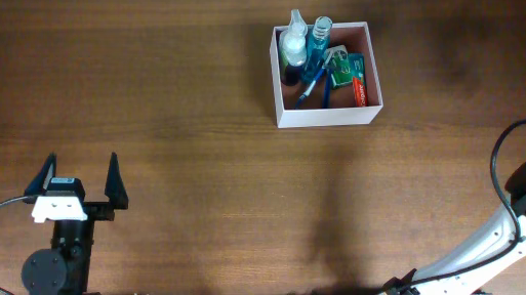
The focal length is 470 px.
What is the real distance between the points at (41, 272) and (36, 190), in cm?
14.7
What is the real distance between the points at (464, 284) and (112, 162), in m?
0.529
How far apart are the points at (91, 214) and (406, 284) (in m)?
0.480
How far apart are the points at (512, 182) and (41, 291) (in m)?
0.606
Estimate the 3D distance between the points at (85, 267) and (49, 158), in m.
0.179
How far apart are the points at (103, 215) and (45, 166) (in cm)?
12.5
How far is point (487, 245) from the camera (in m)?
0.607
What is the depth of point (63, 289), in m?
0.591
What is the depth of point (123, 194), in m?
0.731
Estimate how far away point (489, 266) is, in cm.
61.1
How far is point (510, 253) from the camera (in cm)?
59.5
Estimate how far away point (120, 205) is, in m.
0.714
